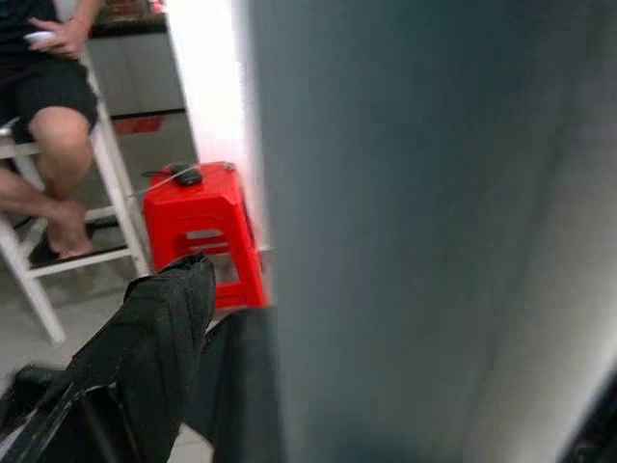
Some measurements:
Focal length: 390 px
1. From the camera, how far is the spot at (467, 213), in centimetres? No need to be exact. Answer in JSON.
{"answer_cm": 3}
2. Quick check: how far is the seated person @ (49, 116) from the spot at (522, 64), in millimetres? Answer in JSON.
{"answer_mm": 1213}
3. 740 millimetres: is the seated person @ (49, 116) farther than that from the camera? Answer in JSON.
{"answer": true}
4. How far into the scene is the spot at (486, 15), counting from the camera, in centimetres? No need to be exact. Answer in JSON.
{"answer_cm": 3}
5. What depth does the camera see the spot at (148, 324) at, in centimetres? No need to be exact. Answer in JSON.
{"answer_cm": 7}
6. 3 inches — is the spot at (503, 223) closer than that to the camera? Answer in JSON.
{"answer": true}
